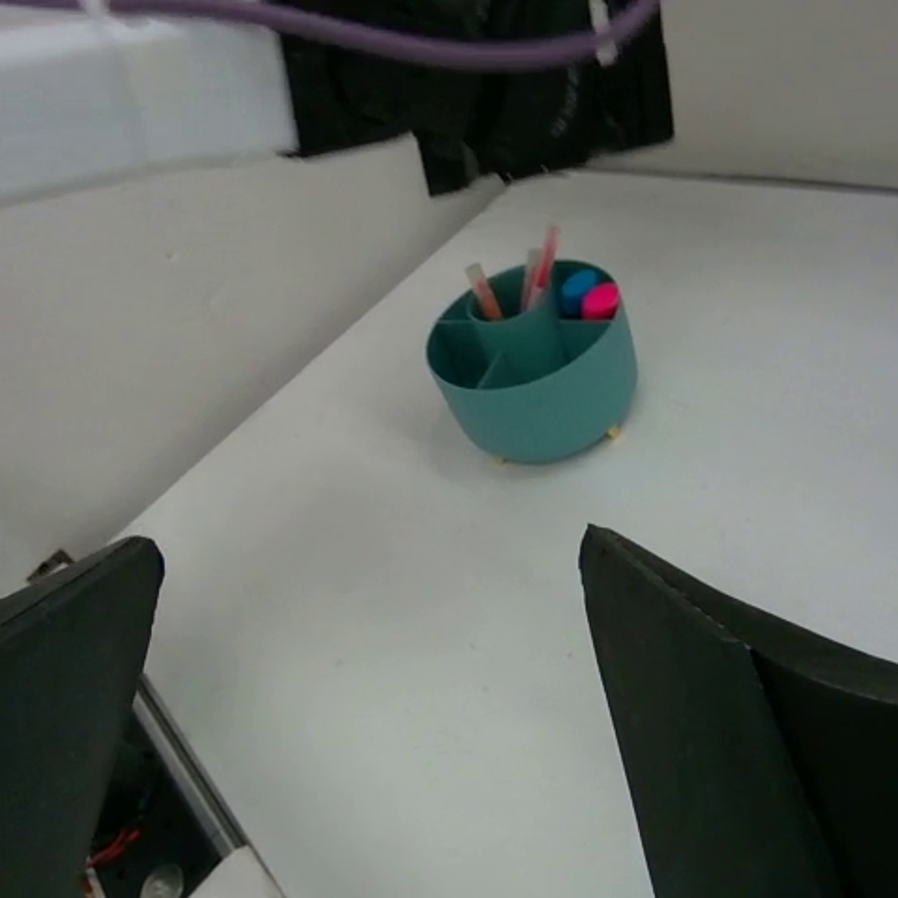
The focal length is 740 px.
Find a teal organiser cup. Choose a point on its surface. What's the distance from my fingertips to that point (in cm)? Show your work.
Where the fingertips would meet: at (368, 550), depth ≈ 14.9 cm
Teal organiser cup: at (537, 384), depth ≈ 49.1 cm
Ahead = object depth - fingertip depth = 49.1 - 14.9 = 34.2 cm
Right of the fingertips ≈ 10.0 cm
Down from the fingertips ≈ -6.6 cm
Straight-line distance = √(ahead² + right² + down²) = √(34.2² + 10.0² + (-6.6)²) = 36.2 cm
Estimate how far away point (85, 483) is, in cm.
74.7
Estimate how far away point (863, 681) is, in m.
0.073
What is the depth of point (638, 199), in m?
0.761
